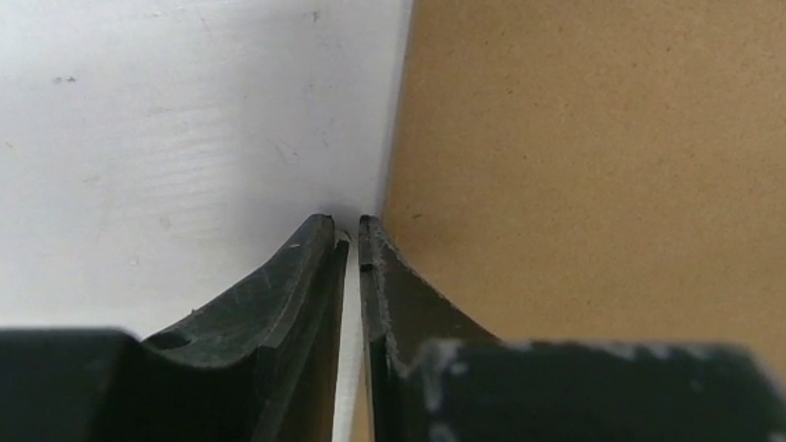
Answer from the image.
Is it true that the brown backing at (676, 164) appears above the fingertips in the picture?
yes
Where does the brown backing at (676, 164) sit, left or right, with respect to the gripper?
right
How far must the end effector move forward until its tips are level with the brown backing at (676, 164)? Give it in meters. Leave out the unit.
0.012
